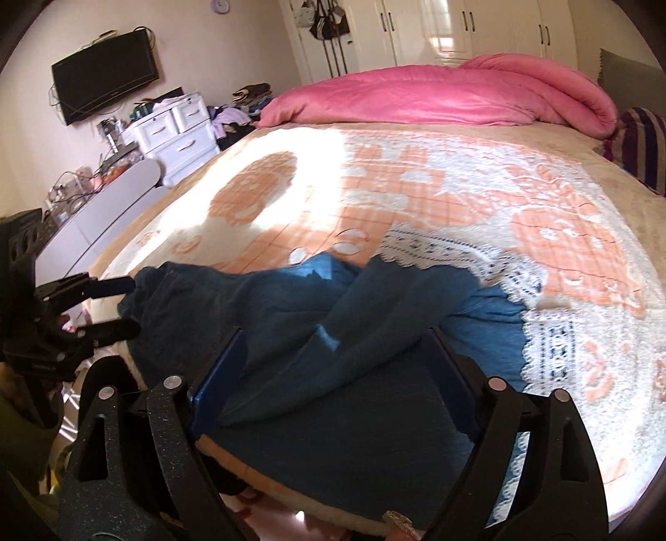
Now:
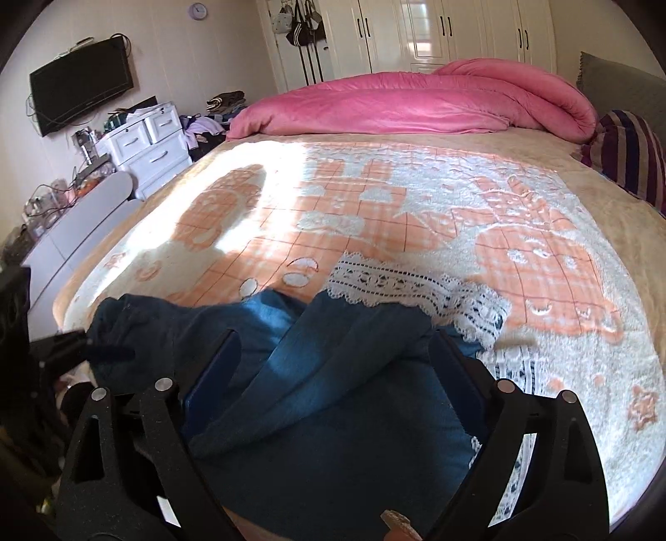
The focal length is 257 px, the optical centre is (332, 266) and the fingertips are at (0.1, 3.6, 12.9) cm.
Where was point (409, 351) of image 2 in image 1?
[462, 308]
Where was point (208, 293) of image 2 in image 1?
[255, 261]
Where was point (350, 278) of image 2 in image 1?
[402, 244]
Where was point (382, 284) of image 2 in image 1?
[432, 251]
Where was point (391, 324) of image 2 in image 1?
[445, 284]
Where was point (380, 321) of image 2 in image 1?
[434, 281]
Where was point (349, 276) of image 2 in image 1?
[400, 243]
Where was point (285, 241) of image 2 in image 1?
[332, 214]
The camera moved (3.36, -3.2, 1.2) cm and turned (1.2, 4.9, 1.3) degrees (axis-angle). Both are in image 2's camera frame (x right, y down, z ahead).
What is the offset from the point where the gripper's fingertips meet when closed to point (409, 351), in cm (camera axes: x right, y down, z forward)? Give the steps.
Match in image 1: (462, 308)
Lens distortion: noticeable, but triangulation still works here
With the camera's turn undone = (462, 308) rotated by (-1.2, -4.9, -1.3) degrees = (437, 309)
Parallax in y = 309 - 351 = -42 px
Pixels from centre = 309 - 266 = 43 px
Depth = (focal length * move down - pixels from centre * move ahead) / parallax = (257 * (-3.2) - 43 * 1.2) / (-42) = (-822.4 - 51.6) / (-42) = -874 / (-42) = 20.8 cm
Right of the camera: about 6.7 cm
Down from the camera: about 7.4 cm
Offset = (right, down, depth) - fingertips = (6.7, 7.4, 20.8) - (0.1, 3.6, 12.9) = (6.6, 3.8, 7.9) cm
Is that point where the fingertips would close? no
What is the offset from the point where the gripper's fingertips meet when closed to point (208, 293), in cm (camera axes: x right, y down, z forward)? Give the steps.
Match in image 1: (255, 261)
Lens distortion: too large to triangulate
Estimated depth: about 31.4 cm
Right of the camera: about -16.6 cm
Down from the camera: about 3.6 cm
Offset = (right, down, depth) - fingertips = (-16.6, 3.6, 31.4) - (0.1, 3.6, 12.9) = (-16.7, 0.0, 18.5) cm
Is that point where the fingertips would close? no
